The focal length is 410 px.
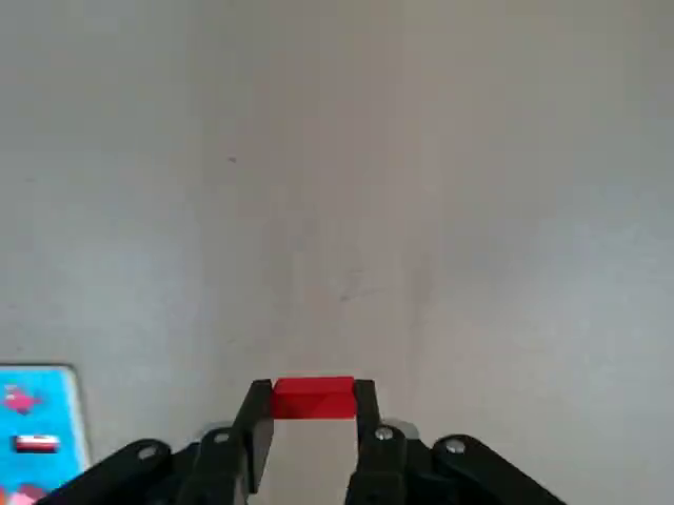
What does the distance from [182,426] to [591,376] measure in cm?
24.8

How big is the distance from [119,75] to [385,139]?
0.15 m

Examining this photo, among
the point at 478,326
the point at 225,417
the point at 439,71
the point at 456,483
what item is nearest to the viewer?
the point at 456,483

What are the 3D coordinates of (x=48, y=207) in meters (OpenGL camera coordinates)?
(-0.175, 0.028, -0.245)

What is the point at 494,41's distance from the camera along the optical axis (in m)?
0.20

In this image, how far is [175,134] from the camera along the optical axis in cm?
22.8

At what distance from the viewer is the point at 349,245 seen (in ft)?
0.76

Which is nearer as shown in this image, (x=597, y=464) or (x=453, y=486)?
(x=453, y=486)

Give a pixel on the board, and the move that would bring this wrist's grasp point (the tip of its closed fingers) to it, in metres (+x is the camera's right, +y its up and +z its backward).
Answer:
(39, 438), offset (-0.191, -0.068, -0.115)

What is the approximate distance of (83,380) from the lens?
10.38 inches

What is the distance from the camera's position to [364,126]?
21.7cm

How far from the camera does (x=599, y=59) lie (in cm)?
19.8

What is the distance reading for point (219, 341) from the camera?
24.8cm

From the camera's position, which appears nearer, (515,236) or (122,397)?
(515,236)

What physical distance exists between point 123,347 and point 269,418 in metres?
0.16

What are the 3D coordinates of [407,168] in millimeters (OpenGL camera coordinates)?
(37, 46, -219)

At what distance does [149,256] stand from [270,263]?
74mm

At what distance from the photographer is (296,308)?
24.0cm
